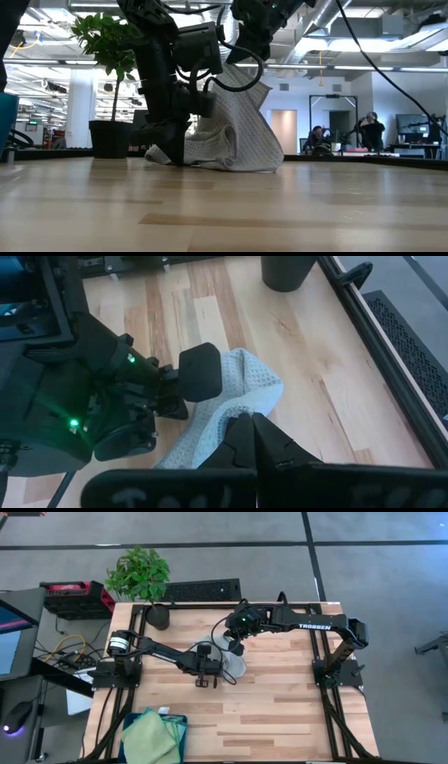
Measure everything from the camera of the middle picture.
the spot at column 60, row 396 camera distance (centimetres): 13.9
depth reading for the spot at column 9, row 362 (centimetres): 12.3
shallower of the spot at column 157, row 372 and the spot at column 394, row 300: spot at column 157, row 372
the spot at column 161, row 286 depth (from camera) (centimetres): 44.9
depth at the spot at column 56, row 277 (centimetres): 12.6
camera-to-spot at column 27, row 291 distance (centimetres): 12.8
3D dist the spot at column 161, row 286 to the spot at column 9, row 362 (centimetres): 37.3
